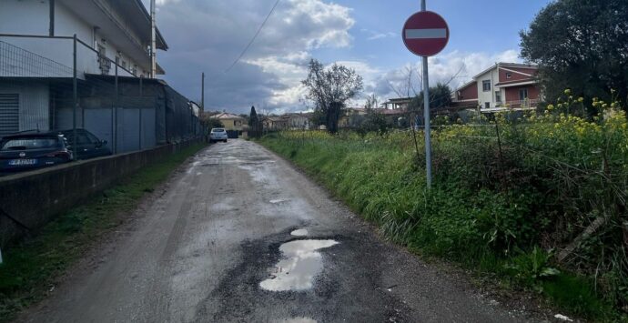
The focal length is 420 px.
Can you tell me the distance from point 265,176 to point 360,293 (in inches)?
341

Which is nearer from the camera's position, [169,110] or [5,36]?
[5,36]

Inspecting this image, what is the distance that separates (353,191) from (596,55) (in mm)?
27829

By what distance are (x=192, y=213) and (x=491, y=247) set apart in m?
5.01

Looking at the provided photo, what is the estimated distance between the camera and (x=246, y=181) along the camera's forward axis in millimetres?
11367

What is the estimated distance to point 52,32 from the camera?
595 inches

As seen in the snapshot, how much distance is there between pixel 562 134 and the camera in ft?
16.9

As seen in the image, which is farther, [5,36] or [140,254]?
[5,36]

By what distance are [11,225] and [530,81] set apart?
50593 mm

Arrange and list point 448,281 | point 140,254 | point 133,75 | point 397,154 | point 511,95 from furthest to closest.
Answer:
point 511,95
point 133,75
point 397,154
point 140,254
point 448,281

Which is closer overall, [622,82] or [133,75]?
[133,75]

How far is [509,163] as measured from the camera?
16.1ft

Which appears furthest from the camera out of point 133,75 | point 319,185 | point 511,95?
point 511,95

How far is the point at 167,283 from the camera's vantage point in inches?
163

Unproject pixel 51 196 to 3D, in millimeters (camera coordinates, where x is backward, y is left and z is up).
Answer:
(-6352, 3958, -521)

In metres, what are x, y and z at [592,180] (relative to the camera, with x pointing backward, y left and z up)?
(-3.96, -2.61, -0.18)

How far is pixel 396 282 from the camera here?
4.12 m

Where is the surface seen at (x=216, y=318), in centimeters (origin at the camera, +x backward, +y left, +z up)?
(-337, 78, -126)

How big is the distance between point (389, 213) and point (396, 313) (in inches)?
96.7

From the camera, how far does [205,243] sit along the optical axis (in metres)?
5.52

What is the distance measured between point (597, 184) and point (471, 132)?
2713 mm

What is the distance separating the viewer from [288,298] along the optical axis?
374 cm

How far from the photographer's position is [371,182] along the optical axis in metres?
7.64
